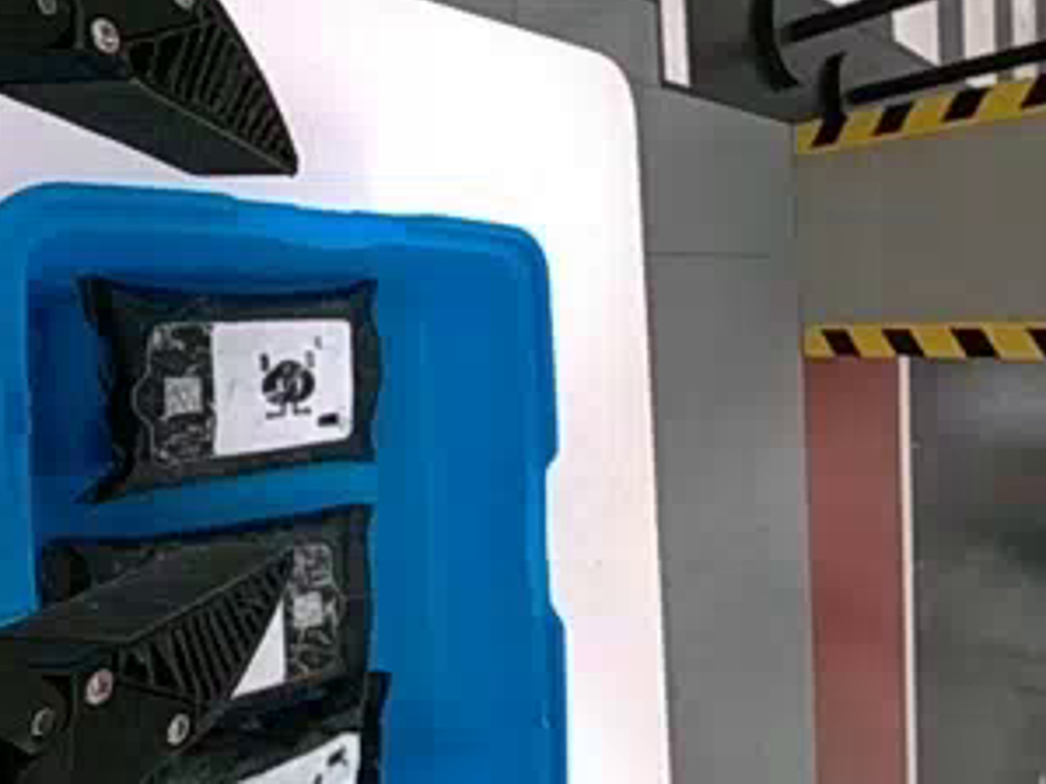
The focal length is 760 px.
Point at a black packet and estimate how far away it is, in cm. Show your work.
Location: (243, 372)
Endpoints: (109, 389), (379, 380)
Size in pixels = sqrt((379 - 109)^2 + (389 - 380)^2) = 270 px
Real size ≈ 11.6 cm
Depth = focal length * real size / size in pixels = 760 * 11.6 / 270 = 32.7 cm
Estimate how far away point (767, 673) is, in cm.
223.2
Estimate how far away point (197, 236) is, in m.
0.270
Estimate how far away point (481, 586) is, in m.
0.406
